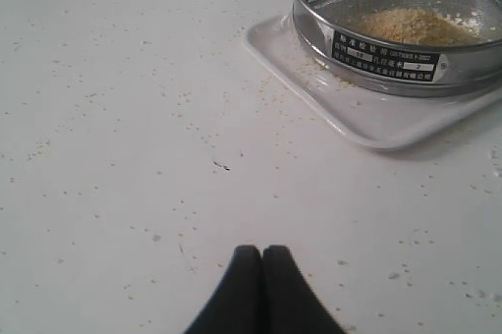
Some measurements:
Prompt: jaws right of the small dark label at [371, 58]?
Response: Nope

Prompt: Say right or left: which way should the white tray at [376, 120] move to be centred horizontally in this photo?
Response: Left

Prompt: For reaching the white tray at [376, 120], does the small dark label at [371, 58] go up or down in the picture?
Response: Down

